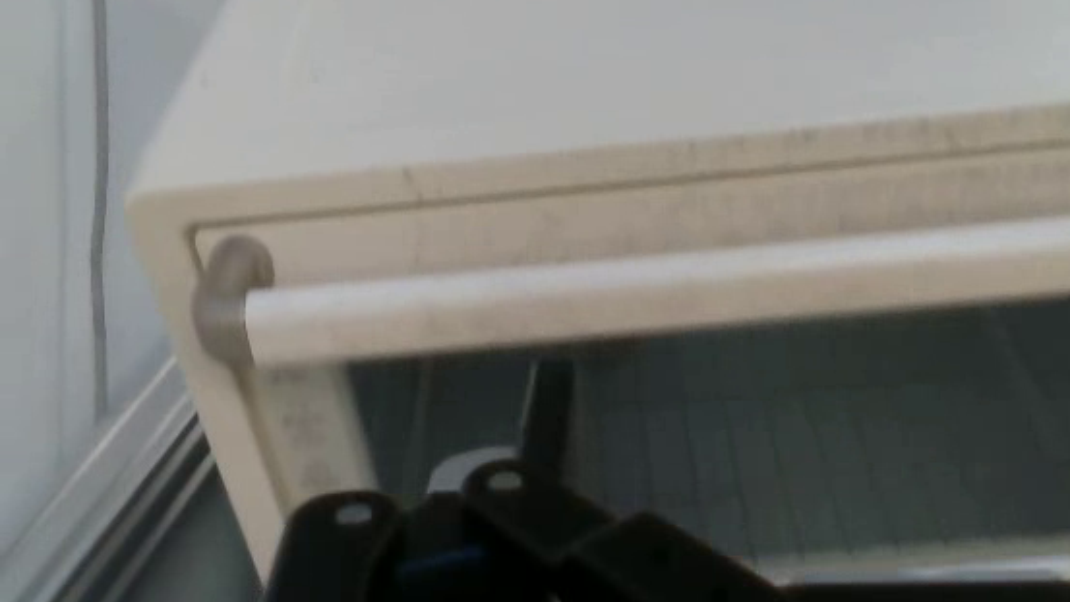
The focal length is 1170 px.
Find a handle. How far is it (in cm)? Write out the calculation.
Pixel: (736, 281)
Edges: (723, 249), (730, 324)
Apparent size = √((730 − 723)² + (324 − 249)²) = 75 px
Actual size ≈ 2.4 cm
Depth = focal length × actual size / apparent size = 1170 × 2.4 / 75 = 37.4 cm
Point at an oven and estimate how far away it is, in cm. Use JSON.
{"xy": [736, 12], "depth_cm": 46.7}
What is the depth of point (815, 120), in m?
0.393
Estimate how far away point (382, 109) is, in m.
0.425
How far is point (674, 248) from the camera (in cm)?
41.2
